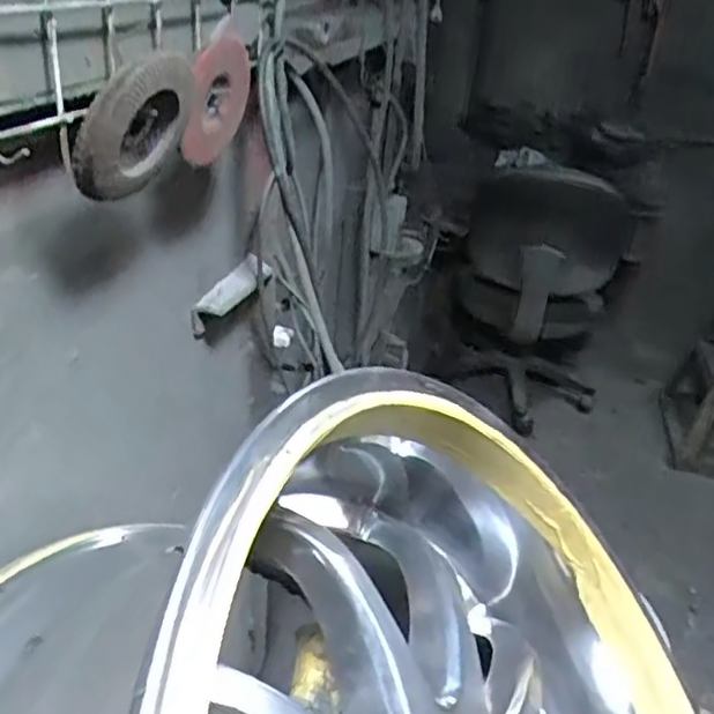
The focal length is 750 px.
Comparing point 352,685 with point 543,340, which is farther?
point 543,340

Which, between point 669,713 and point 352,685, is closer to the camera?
point 352,685

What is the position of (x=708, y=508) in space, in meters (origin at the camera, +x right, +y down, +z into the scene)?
(0.851, 0.367, 1.810)

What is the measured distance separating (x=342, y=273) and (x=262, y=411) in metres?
0.453

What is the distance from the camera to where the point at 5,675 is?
1.212 feet

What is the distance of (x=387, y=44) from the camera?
3.652 feet

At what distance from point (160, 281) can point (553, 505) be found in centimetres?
37.2

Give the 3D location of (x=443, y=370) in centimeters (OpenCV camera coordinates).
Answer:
(25.1, 3.9, 217.8)

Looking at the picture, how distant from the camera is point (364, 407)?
1.202 feet

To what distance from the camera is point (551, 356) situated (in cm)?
215.1

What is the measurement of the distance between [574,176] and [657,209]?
27.8 centimetres

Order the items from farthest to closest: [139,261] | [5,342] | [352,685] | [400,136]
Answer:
[400,136], [139,261], [5,342], [352,685]

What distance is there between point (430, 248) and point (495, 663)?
54.34 inches

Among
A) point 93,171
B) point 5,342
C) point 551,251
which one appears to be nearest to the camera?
point 93,171

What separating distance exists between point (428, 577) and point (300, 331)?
450 mm

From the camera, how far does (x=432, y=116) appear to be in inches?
66.63

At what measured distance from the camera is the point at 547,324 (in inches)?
80.41

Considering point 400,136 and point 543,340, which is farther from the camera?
point 543,340

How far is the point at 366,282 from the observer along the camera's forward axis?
131.9 cm

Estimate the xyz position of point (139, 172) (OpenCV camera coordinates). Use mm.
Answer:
(-139, -117, 477)

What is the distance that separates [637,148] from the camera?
184.6 cm

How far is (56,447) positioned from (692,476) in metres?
1.737

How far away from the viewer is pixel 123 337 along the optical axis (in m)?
0.621
